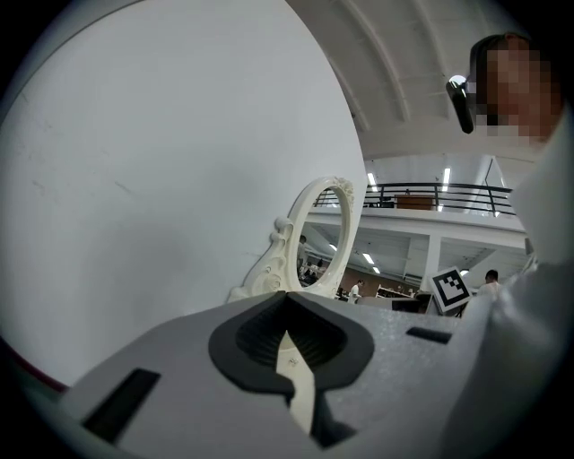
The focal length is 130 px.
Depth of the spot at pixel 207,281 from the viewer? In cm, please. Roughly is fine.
36 cm from the camera.
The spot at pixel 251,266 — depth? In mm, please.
That's 459 mm.
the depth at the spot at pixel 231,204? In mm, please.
That's 389 mm.
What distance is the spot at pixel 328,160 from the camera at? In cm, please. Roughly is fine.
Maybe 71 cm.
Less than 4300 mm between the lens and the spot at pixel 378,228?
Yes
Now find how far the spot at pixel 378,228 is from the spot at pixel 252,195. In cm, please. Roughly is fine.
About 338 cm apart.
